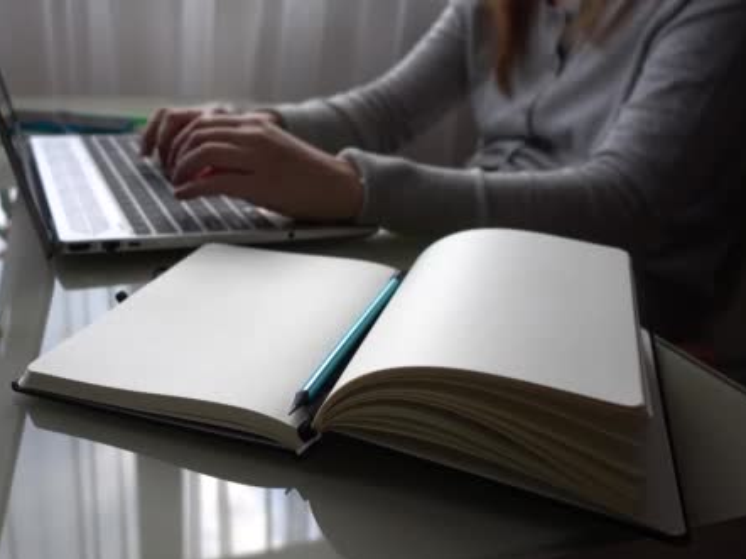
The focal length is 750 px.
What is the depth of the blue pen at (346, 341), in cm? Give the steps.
Opposite edges: (403, 274), (290, 414)
True size parallel to the image plane: about 9.5 cm
Size in pixels = sqrt((403 - 290)^2 + (414 - 274)^2) = 180 px
Depth = focal length * true size / size in pixels = 750 * 9.5 / 180 = 39.6 cm
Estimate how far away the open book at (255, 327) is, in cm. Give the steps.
Opposite edges: (18, 377), (684, 524)
True size parallel to the image plane: about 33.7 cm
Size in pixels = sqrt((684 - 18)^2 + (524 - 377)^2) = 682 px
Depth = focal length * true size / size in pixels = 750 * 33.7 / 682 = 37.1 cm
